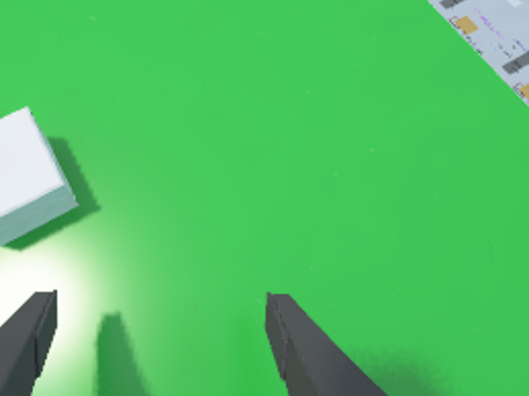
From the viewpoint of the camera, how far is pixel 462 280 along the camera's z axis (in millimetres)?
263

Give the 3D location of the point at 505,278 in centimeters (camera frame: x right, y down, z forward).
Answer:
(10.6, 3.4, 26.7)

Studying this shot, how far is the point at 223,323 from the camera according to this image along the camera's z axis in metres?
0.24

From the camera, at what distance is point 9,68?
25.2cm

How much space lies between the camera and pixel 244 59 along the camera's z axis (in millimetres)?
278

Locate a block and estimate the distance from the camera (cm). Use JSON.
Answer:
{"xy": [9, 178], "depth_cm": 20.1}

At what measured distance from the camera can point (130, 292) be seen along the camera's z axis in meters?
0.23

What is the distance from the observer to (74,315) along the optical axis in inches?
8.94

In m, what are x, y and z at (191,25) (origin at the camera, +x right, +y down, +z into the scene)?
(-0.044, -0.101, 0.279)

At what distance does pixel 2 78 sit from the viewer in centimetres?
25.0

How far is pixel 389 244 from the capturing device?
10.32 inches
